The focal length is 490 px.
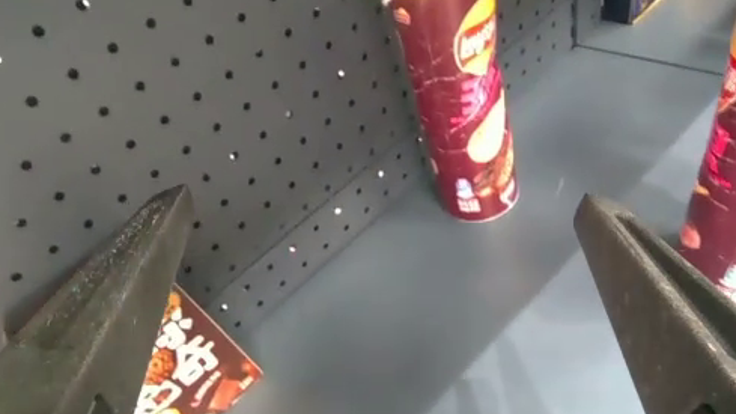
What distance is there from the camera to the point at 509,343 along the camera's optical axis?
336 mm

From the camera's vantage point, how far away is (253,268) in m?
0.382

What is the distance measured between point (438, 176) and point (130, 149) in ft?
0.776

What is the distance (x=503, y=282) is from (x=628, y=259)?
0.889ft

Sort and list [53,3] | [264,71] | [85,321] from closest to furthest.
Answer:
[85,321]
[53,3]
[264,71]

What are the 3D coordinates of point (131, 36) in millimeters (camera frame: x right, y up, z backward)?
(-135, 97, -274)

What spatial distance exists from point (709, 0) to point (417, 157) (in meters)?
0.398

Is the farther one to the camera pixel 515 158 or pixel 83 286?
pixel 515 158

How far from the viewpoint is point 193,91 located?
0.308 metres

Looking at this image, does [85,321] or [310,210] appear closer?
[85,321]

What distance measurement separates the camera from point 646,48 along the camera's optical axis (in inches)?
21.06

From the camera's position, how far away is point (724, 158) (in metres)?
0.269

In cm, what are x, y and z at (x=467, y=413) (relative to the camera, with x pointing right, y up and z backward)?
(6.3, -13.1, -30.6)

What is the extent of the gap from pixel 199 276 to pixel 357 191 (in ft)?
0.501

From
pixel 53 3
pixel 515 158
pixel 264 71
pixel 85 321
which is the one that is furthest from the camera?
pixel 515 158

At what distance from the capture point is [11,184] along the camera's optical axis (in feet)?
0.854

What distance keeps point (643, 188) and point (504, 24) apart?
0.183 meters

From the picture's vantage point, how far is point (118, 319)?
8.6 centimetres

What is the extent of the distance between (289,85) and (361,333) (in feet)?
0.629

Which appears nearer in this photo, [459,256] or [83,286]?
[83,286]

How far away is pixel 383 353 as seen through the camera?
0.353 metres

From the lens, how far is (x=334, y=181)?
16.12 inches

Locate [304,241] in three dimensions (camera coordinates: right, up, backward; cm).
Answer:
(-5.4, -2.9, -40.8)
